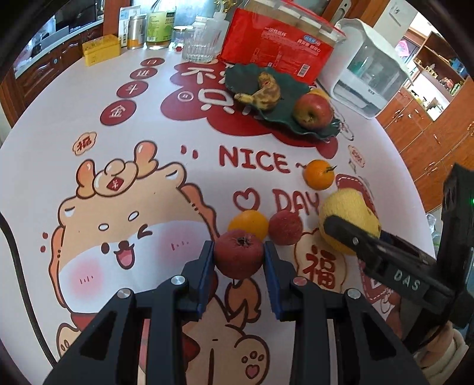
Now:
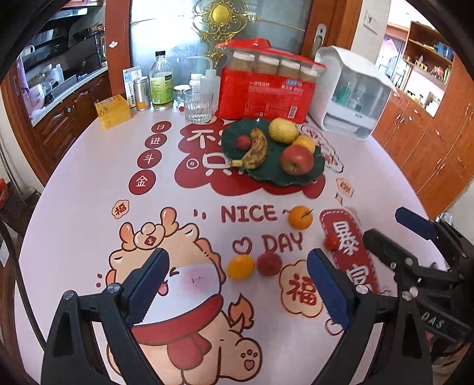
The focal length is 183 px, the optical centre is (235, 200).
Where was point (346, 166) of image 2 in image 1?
[355, 137]
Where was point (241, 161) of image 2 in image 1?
[252, 98]
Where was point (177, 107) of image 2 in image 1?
[174, 48]
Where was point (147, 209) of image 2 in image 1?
[118, 143]
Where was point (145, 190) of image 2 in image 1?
[119, 120]
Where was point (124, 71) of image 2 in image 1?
[122, 9]
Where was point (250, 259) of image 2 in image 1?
[263, 217]
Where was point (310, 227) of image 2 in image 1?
[327, 190]
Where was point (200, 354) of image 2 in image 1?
[185, 361]
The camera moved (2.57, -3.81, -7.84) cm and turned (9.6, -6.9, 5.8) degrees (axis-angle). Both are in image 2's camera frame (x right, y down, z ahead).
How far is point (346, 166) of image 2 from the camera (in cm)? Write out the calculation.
Match in image 1: (355, 137)
Lens distortion: too large to triangulate
Depth ≈ 42.5 cm
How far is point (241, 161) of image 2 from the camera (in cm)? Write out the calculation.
Match in image 1: (252, 98)
Lens distortion: too large to triangulate
Depth ≈ 32.1 cm
